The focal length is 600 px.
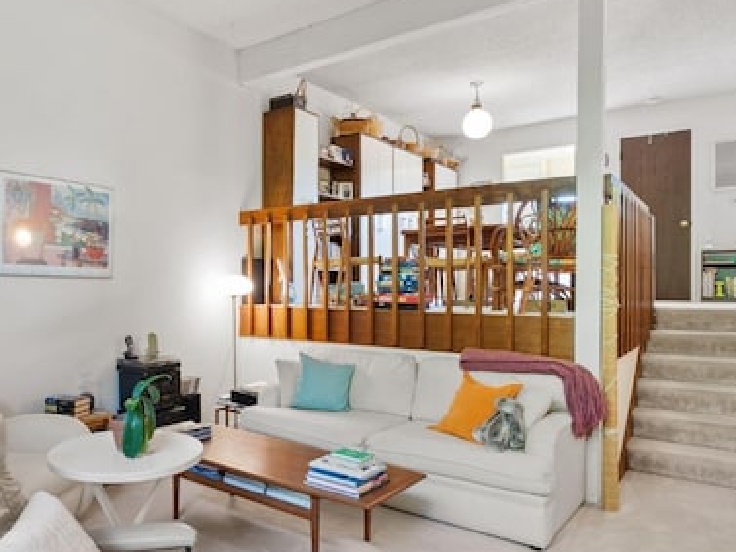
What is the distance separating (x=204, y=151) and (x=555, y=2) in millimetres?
2998

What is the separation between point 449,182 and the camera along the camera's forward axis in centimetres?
906

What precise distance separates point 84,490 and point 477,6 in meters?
4.00

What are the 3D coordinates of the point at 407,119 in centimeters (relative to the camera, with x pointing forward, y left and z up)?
(815, -46, 203)

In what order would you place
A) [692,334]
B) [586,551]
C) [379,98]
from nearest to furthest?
1. [586,551]
2. [692,334]
3. [379,98]

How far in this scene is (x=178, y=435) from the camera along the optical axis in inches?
113

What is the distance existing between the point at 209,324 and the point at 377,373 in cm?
176

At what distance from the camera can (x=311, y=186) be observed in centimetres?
592

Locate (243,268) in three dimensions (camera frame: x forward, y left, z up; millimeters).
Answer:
(5571, 1190, 72)

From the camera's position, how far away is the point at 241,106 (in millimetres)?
5572

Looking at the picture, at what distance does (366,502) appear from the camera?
2.65 m

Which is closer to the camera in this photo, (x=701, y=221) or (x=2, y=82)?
(x=2, y=82)

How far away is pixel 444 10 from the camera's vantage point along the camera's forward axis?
4.56 metres

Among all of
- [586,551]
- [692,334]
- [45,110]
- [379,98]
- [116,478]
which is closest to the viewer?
[116,478]

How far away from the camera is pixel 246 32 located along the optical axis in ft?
16.9

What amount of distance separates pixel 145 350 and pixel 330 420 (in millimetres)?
1715

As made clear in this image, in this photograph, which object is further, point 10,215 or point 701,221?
point 701,221

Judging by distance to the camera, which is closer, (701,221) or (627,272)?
(627,272)

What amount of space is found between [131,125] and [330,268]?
2.06 meters

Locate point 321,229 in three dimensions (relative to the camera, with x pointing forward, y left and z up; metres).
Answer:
(5.18, 0.42, 0.40)

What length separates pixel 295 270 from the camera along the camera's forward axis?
17.8ft

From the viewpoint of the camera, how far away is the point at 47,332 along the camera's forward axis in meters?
3.85

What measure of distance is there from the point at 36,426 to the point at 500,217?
6.20 meters
